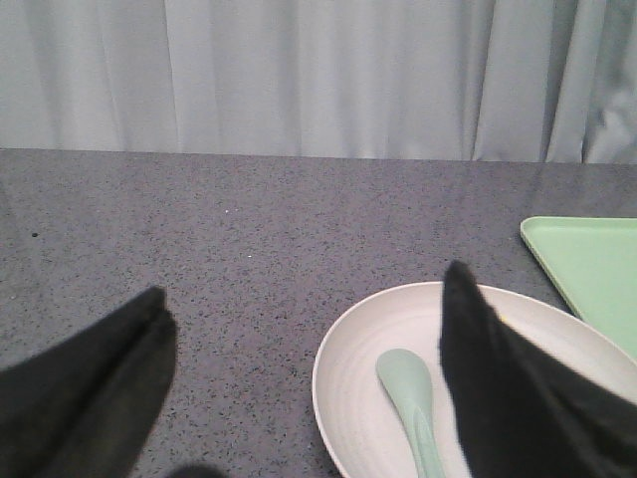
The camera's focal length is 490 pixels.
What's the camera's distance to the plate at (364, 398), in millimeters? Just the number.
337
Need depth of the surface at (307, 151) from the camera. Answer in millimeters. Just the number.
738
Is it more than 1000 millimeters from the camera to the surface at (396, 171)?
No
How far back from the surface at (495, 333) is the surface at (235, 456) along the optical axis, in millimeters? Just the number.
210
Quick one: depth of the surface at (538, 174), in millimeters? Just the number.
696
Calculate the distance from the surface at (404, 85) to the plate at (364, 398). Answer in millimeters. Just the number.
475
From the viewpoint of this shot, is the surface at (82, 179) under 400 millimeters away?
No
